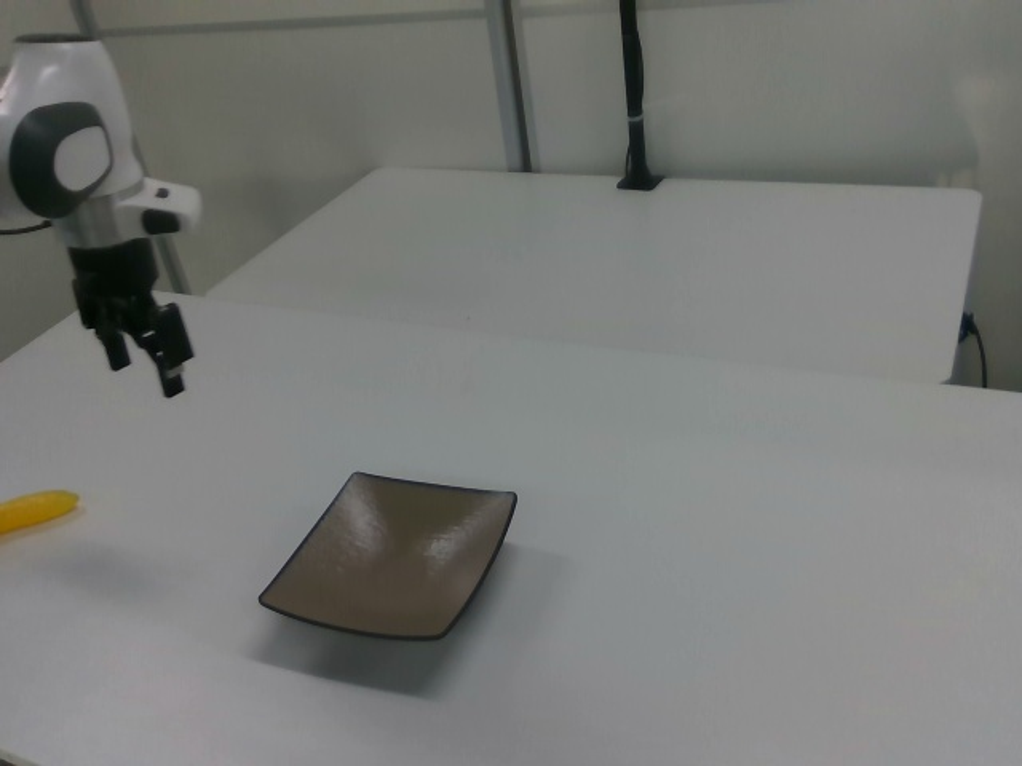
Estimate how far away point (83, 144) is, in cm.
79.0
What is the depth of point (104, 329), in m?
0.988
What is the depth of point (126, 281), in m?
0.915
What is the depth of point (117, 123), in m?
0.852
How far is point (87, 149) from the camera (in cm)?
79.4
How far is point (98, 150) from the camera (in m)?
0.808
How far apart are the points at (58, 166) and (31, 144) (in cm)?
2.5
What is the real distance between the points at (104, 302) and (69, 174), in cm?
20.7
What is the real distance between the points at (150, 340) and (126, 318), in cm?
3.1
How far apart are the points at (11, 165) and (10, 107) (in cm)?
4.9
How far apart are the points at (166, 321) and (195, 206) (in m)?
0.113
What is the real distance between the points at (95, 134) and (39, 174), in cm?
6.7
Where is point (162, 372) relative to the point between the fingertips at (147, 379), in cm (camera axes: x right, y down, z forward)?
3.3, -0.6, -4.9
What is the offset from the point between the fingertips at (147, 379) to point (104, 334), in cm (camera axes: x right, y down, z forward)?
-4.0, -4.6, -1.3
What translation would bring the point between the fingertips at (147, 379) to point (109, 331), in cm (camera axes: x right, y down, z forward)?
-3.9, -5.0, -0.3
